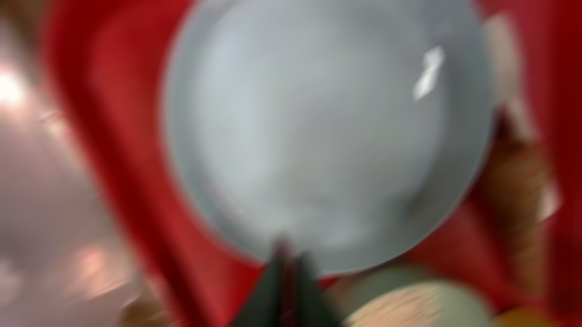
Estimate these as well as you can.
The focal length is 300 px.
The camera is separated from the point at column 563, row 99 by 8 in.
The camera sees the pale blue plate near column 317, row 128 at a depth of 7 in.
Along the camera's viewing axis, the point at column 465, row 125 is 7 in out.
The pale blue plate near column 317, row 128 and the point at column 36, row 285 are 7 in apart.
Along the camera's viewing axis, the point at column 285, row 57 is 6 in out.
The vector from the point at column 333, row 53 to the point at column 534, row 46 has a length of 5 in.
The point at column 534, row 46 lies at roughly 7 in from the camera.
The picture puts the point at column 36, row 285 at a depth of 7 in.
